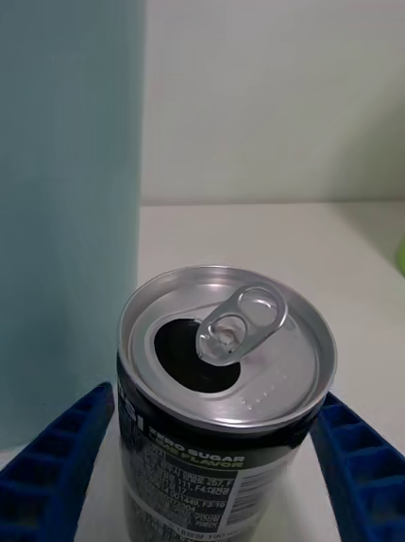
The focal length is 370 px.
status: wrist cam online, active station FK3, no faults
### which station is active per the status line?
The active station is FK3.

### The spot at pixel column 396, row 400 — depth? Use centimeters.
20.5 centimetres.

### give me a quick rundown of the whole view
An opened black drink can with a silver top stands on a white surface between two dark blue gripper fingers. A light blue panel fills the left side, and the background is a plain pale wall. A bit of something bright green shows at the right edge.

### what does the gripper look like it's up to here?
Grasping a drink can

### From where the camera is, is the can at pixel column 225, row 359 the more distant one compared to the spot at pixel column 319, row 535? (yes/no)
No.

### At what distance from the camera does the spot at pixel column 61, row 170 appear? Use centimeters.
11.1 centimetres.

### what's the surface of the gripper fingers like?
They have a ridged, segmented texture.

### How far back from the spot at pixel column 145, row 358 is the spot at pixel column 39, row 276 along the optical axis? Use centimeters.
4.0 centimetres.

